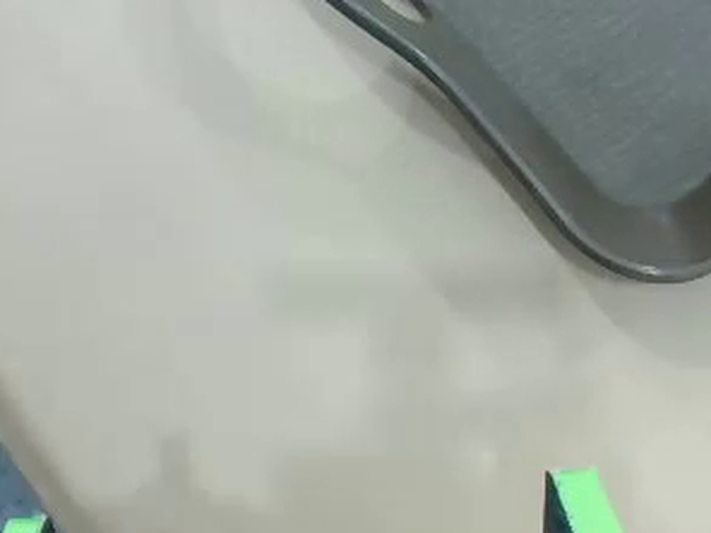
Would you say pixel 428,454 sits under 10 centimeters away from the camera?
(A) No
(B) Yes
A
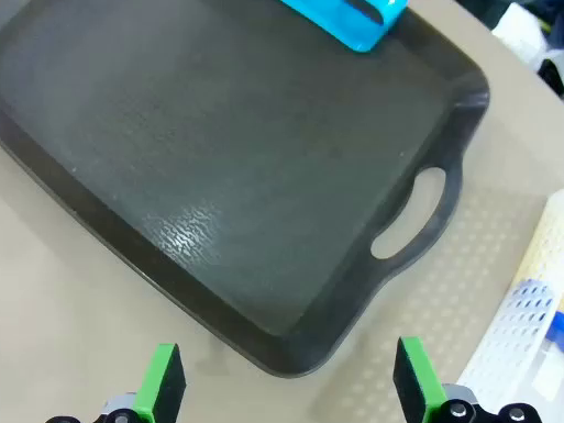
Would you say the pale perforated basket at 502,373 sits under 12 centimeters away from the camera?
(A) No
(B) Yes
A
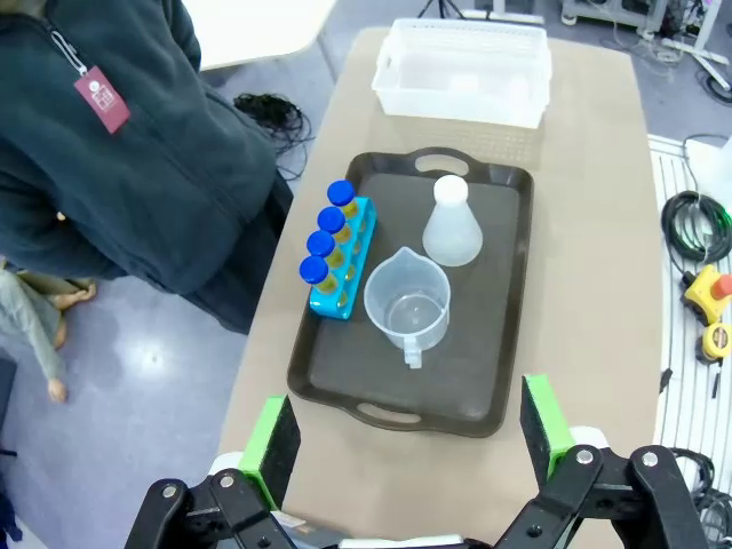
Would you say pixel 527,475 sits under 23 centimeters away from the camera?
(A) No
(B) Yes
A
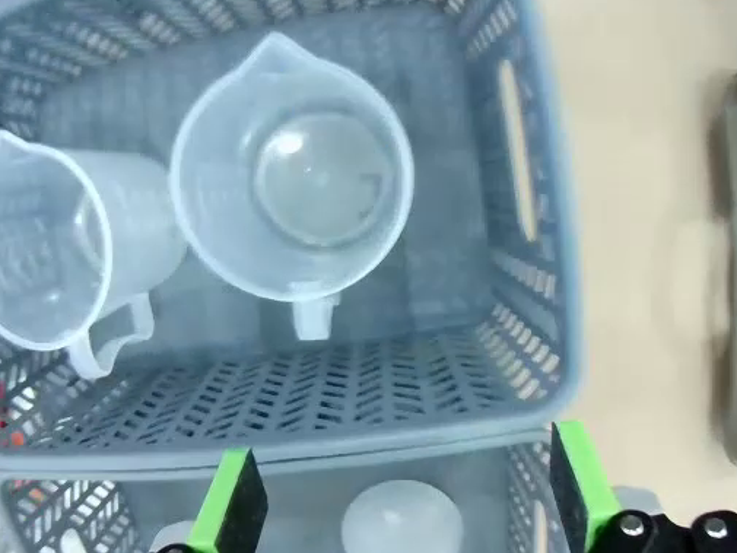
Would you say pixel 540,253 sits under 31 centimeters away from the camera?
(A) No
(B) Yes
B
